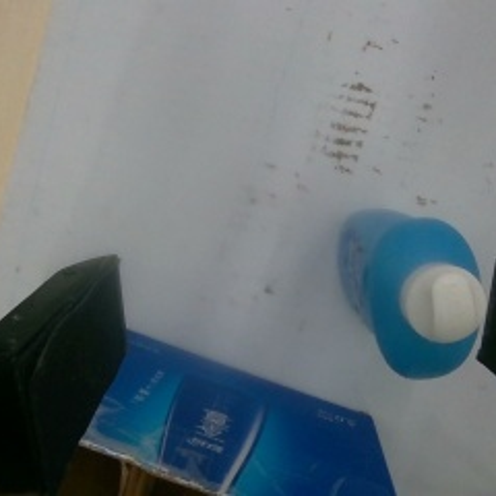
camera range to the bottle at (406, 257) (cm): 20.4
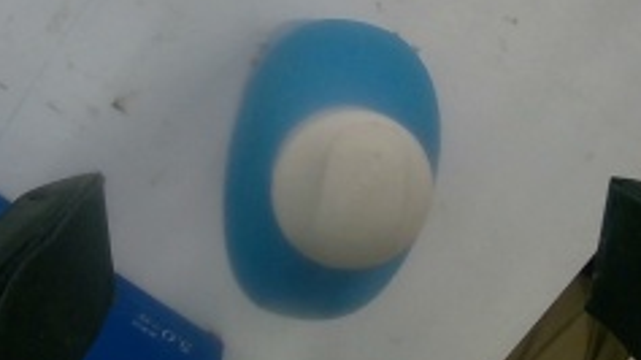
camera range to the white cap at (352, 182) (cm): 11.0
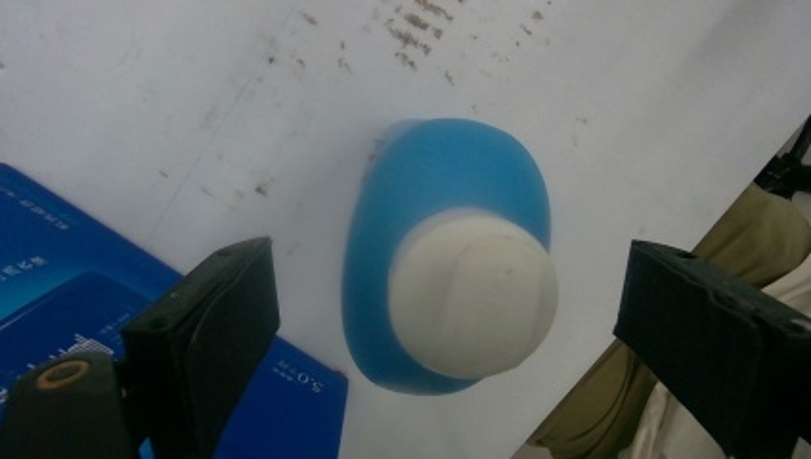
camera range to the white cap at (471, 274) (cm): 6.9
